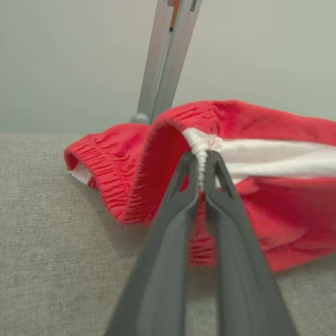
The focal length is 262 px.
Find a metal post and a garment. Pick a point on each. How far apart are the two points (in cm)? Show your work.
Metal post: at (171, 36), depth ≈ 50.5 cm
Garment: at (333, 186), depth ≈ 11.7 cm
Offset across the image ≈ 25.0 cm
Depth offset = 50.5 - 11.7 = 38.8 cm
Distance = √(offset across the image² + depth offset²) = √(25.0² + 38.8²) = 46.2 cm
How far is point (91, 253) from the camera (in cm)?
15.4
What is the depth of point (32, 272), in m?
0.136
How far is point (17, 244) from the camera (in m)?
0.146
